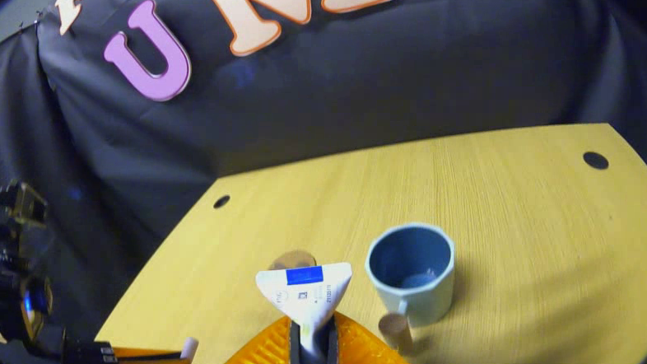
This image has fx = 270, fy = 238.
[request] Tell me which of the spot at pixel (244, 126) and the spot at pixel (287, 229) is more distant from the lens.
[reply] the spot at pixel (244, 126)
[request] Tell me which of the spot at pixel (365, 217) and the spot at pixel (89, 219) is more distant from the lens.
[reply] the spot at pixel (89, 219)
[request] Tell me which of the spot at pixel (321, 294) and the spot at pixel (256, 91) is more distant from the lens.
[reply] the spot at pixel (256, 91)
[request] Calculate the distance from the spot at pixel (278, 329) to the spot at pixel (321, 294).
[reply] 0.029 m
[request] Depth of the spot at pixel (278, 329) from the viewer?
[reply] 0.108 m
[request] what is distance between the spot at pixel (365, 217) and the spot at pixel (256, 91)
[reply] 0.388 m
[request] Estimate how far the spot at pixel (244, 126) lies from the spot at pixel (287, 229) in the physical scene.
[reply] 0.332 m
